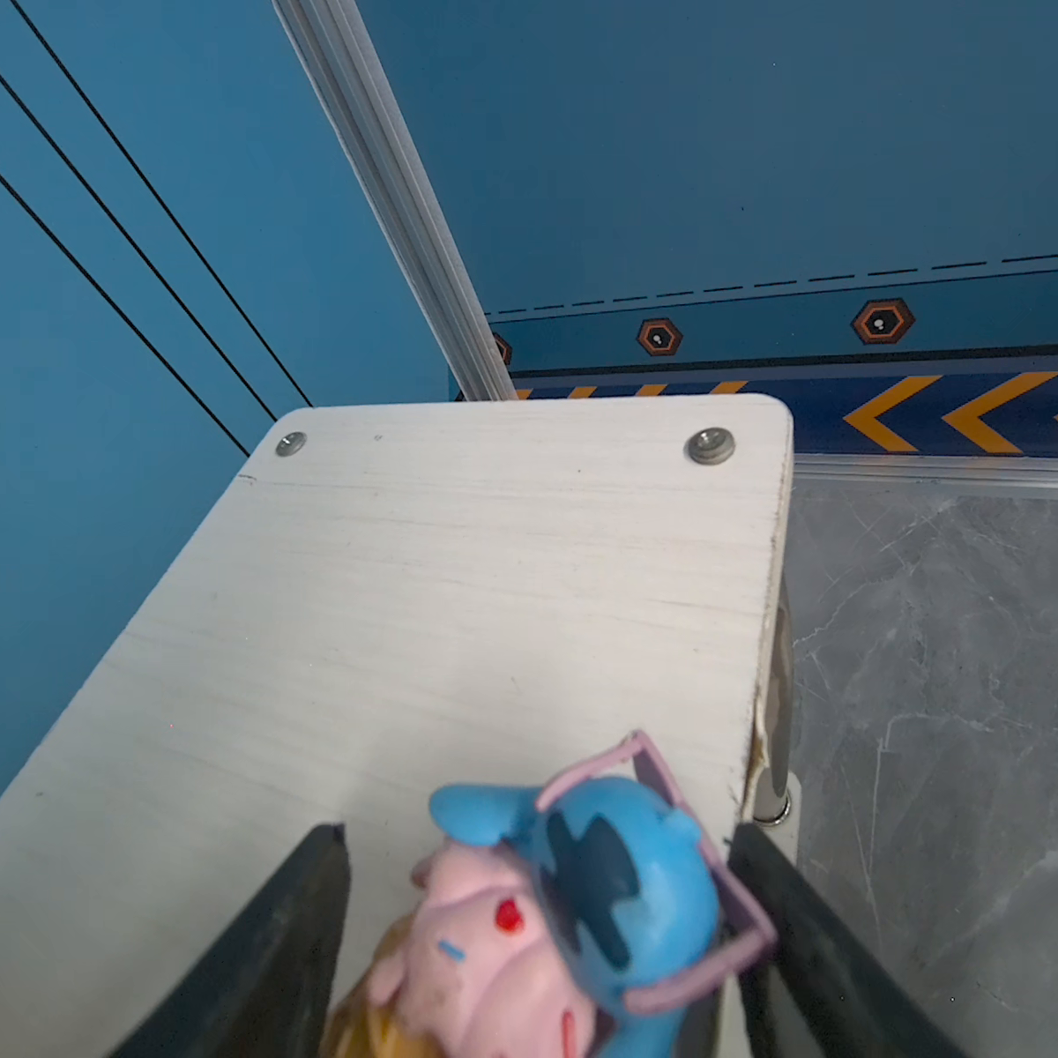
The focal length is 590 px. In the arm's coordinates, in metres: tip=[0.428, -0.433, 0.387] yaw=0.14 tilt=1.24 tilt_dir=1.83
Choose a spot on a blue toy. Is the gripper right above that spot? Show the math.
Blue toy: at (636, 887)
Going straight down, the gripper lands at: (539, 853)
Error right in the image ~ 0.020 m
Error up in the image ~ -0.011 m
Image right, in the arm's axes = (cos(yaw), sin(yaw)) = (cos(0.14), sin(0.14)) = (0.990, 0.140)
Image up, in the arm's axes = (-sin(yaw), cos(yaw)) = (-0.140, 0.990)
Move = error right * image right + error up * image up = 0.020 * (0.990, 0.140) + (-0.011) * (-0.140, 0.990) = (0.021, -0.008) m
Goal = tip + move = (0.428, -0.433) + (0.021, -0.008) = (0.449, -0.441) m
Distance to move = sqrt(0.021**2 + (-0.008)**2) = 0.022 m
Lined up (within 0.02 m)? 0.022 >= 0.02, so no
